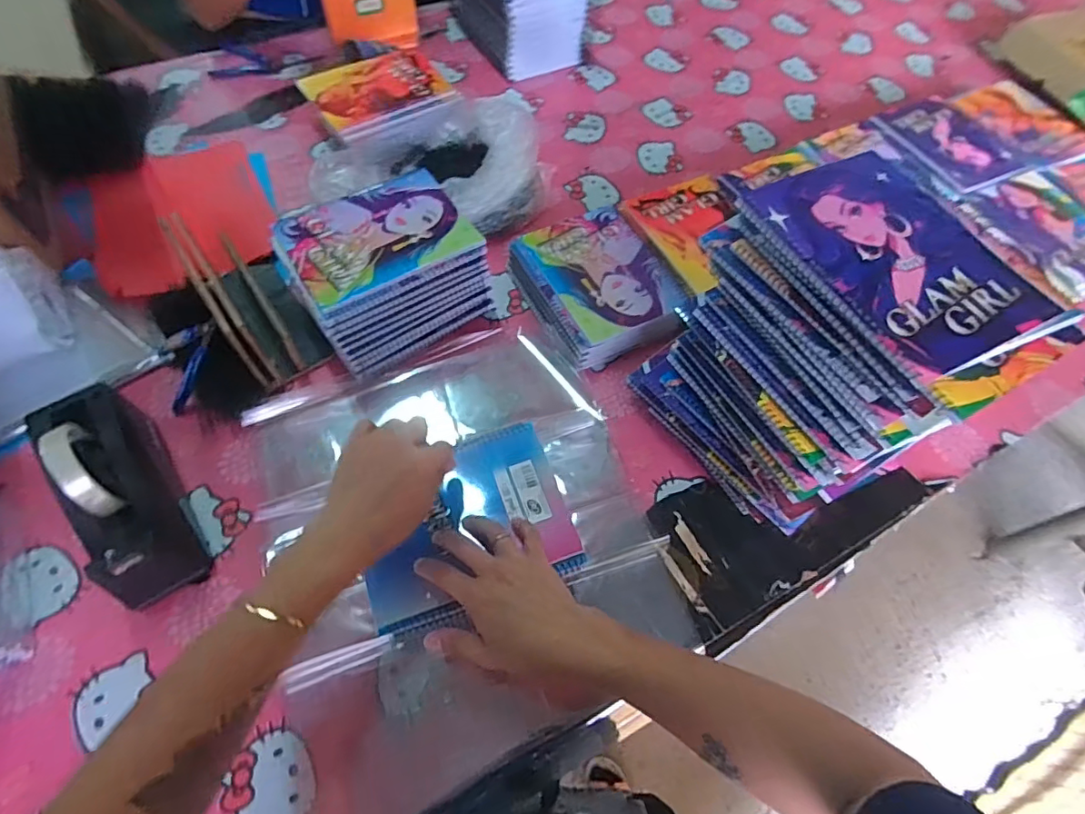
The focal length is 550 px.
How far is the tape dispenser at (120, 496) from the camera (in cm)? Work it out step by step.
Edge pixels: (77, 391), (164, 597)
Real span ≈ 21.4 cm
Apparent span = √((164 - 77)² + (597 - 391)²) = 224 px
Depth = focal length · real span / apparent span = 550 · 21.4 / 224 = 52.5 cm
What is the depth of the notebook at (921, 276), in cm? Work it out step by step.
Edge pixels: (741, 195), (1064, 310)
Real span ≈ 26.1 cm
Apparent span = √((1064 - 741)² + (310 - 195)²) = 343 px
Depth = focal length · real span / apparent span = 550 · 26.1 / 343 = 41.9 cm
